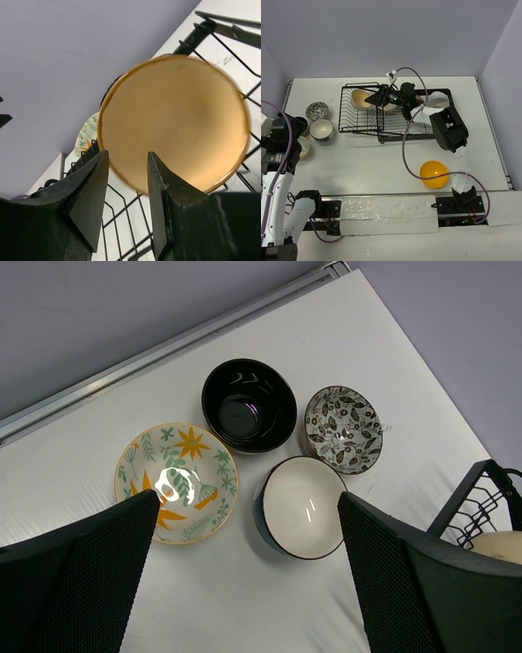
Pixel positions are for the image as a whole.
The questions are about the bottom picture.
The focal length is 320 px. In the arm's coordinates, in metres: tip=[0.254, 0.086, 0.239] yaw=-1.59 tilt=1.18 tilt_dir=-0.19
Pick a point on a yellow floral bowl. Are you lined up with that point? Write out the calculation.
Yellow floral bowl: at (176, 480)
Where the gripper would land if lowered vertically: (179, 524)
Error right in the picture ≈ -0.005 m
Error up in the picture ≈ 0.049 m
Picture right, in the arm's axes = (cos(yaw), sin(yaw)) = (cos(-1.59), sin(-1.59)) = (-0.019, -1.000)
Picture up, in the arm's axes = (-sin(yaw), cos(yaw)) = (1.000, -0.019)
Move = error right * picture right + error up * picture up = -0.005 * (-0.019, -1.000) + 0.049 * (1.000, -0.019) = (0.049, 0.004) m
Target = tip + move = (0.254, 0.086) + (0.049, 0.004) = (0.303, 0.090) m
Length of the move = sqrt(0.049^2 + 0.004^2) = 0.049 m
Lined up (within 0.02 m)? 0.049 >= 0.02, so no
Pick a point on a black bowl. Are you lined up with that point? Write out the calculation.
Black bowl: at (249, 406)
Where the gripper would land if lowered vertically: (179, 524)
Error right in the picture ≈ 0.075 m
Error up in the picture ≈ 0.148 m
Picture right, in the arm's axes = (cos(yaw), sin(yaw)) = (cos(-1.59), sin(-1.59)) = (-0.019, -1.000)
Picture up, in the arm's axes = (-sin(yaw), cos(yaw)) = (1.000, -0.019)
Move = error right * picture right + error up * picture up = 0.075 * (-0.019, -1.000) + 0.148 * (1.000, -0.019) = (0.147, -0.078) m
Target = tip + move = (0.254, 0.086) + (0.147, -0.078) = (0.401, 0.008) m
Length of the move = sqrt(0.147^2 + (-0.078)^2) = 0.166 m
Lined up (within 0.02 m)? 0.166 >= 0.02, so no
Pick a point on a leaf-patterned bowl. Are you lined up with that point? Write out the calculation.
Leaf-patterned bowl: at (343, 429)
Where the gripper would land if lowered vertically: (179, 524)
Error right in the picture ≈ 0.218 m
Error up in the picture ≈ 0.142 m
Picture right, in the arm's axes = (cos(yaw), sin(yaw)) = (cos(-1.59), sin(-1.59)) = (-0.019, -1.000)
Picture up, in the arm's axes = (-sin(yaw), cos(yaw)) = (1.000, -0.019)
Move = error right * picture right + error up * picture up = 0.218 * (-0.019, -1.000) + 0.142 * (1.000, -0.019) = (0.138, -0.221) m
Target = tip + move = (0.254, 0.086) + (0.138, -0.221) = (0.392, -0.135) m
Length of the move = sqrt(0.138^2 + (-0.221)^2) = 0.261 m
Lined up (within 0.02 m)? 0.261 >= 0.02, so no
